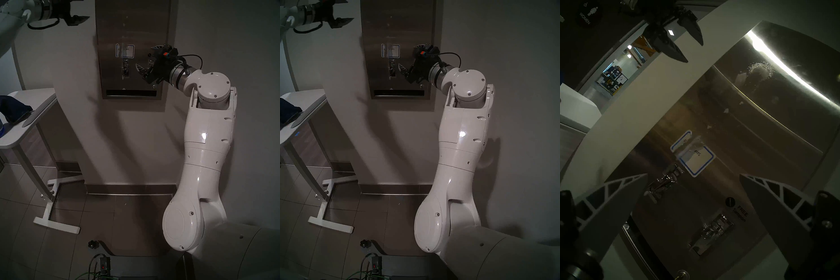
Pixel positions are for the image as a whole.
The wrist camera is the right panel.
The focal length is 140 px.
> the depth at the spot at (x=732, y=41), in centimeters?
Relative to the camera, the spot at (x=732, y=41) sits at a depth of 42.1 cm.
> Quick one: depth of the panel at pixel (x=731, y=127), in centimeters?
The estimated depth of the panel at pixel (x=731, y=127) from the camera is 26.5 cm.
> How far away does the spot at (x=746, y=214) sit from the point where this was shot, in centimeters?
In camera coordinates, the spot at (x=746, y=214) has a depth of 20.9 cm.
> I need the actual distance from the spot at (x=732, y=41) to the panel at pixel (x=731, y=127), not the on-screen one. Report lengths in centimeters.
Taking depth into account, the spot at (x=732, y=41) and the panel at pixel (x=731, y=127) are 34.2 cm apart.
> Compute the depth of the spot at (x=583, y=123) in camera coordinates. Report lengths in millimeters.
Relative to the camera, the spot at (x=583, y=123) sits at a depth of 515 mm.
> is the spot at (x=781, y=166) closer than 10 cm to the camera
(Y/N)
N
